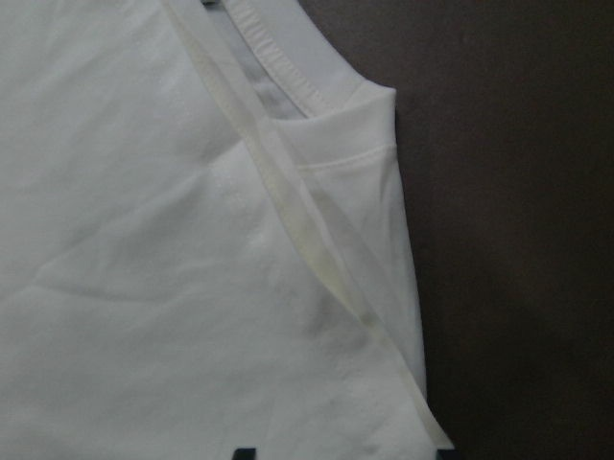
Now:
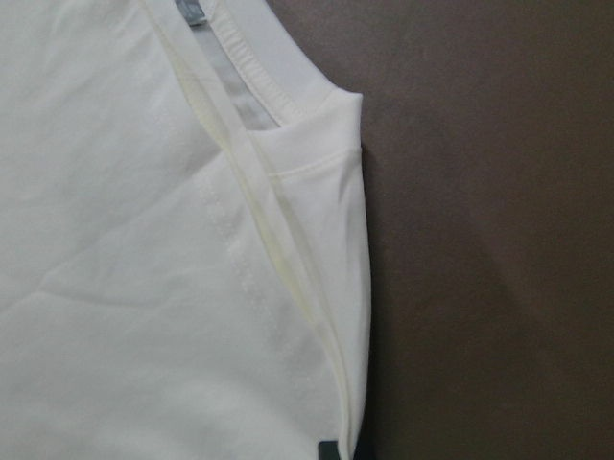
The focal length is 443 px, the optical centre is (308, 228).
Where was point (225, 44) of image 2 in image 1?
[241, 25]
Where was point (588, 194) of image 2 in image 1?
out of view
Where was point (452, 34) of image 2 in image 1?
out of view
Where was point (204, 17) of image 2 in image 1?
out of view
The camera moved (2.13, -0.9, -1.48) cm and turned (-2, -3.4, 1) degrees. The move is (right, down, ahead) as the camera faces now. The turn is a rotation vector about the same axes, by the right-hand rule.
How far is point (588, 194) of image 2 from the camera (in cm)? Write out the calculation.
Match in image 1: out of view, so can't triangulate
Depth ≈ 18.2 cm
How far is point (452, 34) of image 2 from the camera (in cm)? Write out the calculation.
Match in image 1: out of view, so can't triangulate
Depth ≈ 19.5 cm
